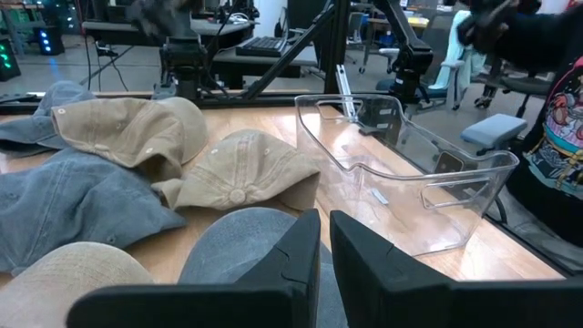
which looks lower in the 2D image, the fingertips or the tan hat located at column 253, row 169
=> In the 2D image, the fingertips appear lower than the tan hat located at column 253, row 169.
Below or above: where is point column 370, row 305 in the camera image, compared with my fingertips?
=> In the camera image, point column 370, row 305 is below the fingertips.
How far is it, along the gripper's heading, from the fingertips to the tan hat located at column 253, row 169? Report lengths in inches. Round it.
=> That'd be 9 inches.
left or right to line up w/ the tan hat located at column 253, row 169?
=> Left, judging by the image.
